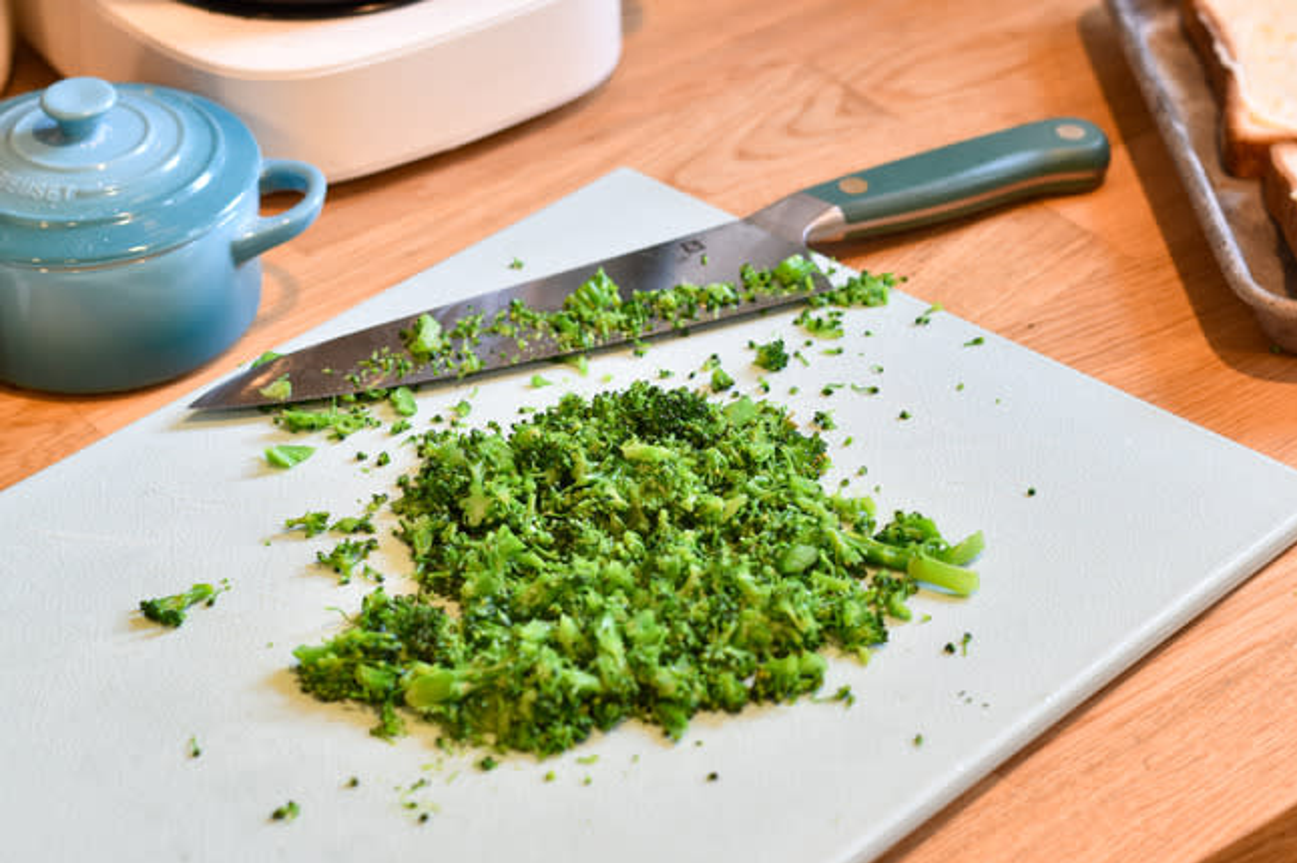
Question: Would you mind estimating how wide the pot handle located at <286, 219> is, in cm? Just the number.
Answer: 2.0

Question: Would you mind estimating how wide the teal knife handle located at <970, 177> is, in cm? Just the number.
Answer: 2.4

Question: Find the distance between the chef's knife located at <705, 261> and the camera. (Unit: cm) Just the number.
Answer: 71.6

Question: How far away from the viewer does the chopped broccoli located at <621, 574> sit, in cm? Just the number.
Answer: 59.4

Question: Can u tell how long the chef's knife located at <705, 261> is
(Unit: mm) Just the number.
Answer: 316

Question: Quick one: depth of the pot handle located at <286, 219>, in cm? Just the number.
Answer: 67.8

